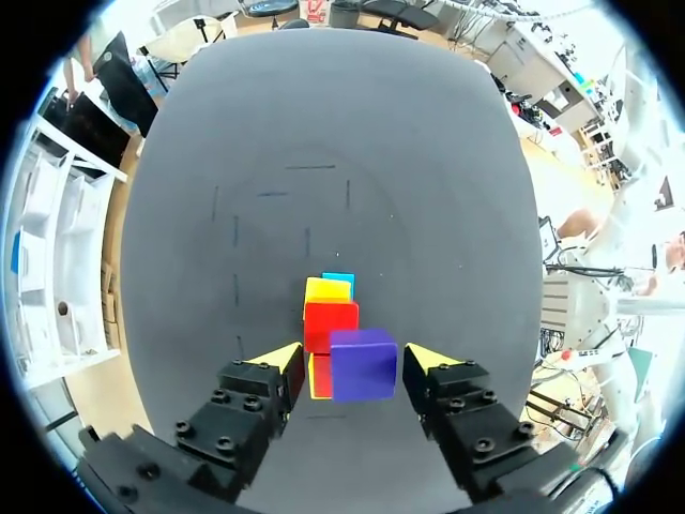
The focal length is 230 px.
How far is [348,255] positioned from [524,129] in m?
1.895

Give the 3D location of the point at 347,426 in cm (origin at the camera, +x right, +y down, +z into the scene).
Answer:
(-0.7, 20.9, 23.1)

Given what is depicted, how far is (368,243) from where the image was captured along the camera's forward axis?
0.250 metres

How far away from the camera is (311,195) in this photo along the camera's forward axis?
0.245 meters

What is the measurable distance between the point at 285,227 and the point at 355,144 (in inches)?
5.39

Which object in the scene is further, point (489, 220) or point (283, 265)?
point (489, 220)

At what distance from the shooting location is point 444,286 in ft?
0.850

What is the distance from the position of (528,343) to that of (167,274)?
0.546 m

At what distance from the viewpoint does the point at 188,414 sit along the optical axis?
198 millimetres

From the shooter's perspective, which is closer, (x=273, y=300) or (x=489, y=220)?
(x=273, y=300)

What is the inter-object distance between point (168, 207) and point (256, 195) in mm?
133

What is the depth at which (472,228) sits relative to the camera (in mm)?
271

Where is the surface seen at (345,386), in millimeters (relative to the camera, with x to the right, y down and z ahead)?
(-4, 58, 94)

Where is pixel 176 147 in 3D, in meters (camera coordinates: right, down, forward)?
(-0.260, -0.169, 0.222)

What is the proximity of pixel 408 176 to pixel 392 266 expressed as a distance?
0.380 feet

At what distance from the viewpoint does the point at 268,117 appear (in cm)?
24.4

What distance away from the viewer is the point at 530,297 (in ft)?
0.922

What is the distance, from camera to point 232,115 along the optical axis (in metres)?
0.237

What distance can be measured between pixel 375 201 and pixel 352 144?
8.3 cm

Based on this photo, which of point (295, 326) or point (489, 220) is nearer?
point (295, 326)

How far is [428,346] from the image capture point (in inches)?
9.90
